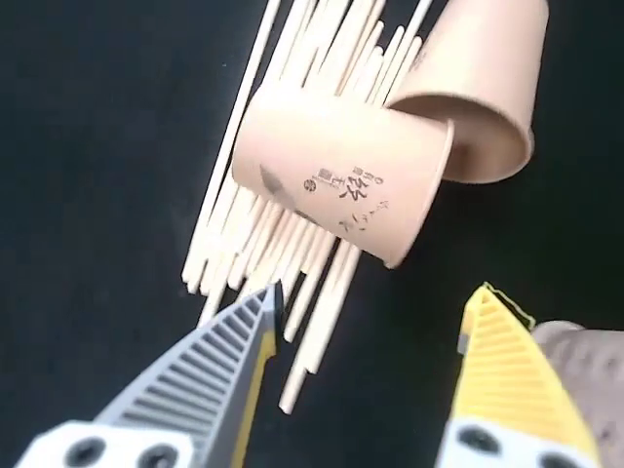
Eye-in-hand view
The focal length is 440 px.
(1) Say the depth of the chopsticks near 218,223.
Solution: 24.8 centimetres
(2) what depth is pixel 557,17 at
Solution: 27.3 centimetres
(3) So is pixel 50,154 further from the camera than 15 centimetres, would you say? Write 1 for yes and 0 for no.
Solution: 1
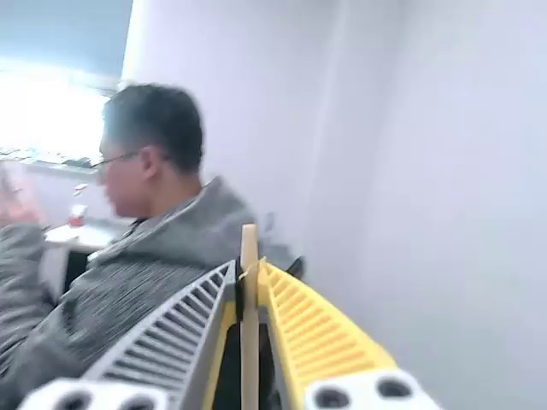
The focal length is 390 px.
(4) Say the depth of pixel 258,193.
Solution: 211.5 centimetres
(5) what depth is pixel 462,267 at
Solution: 111.4 centimetres
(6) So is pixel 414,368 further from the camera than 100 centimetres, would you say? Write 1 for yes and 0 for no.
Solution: 1
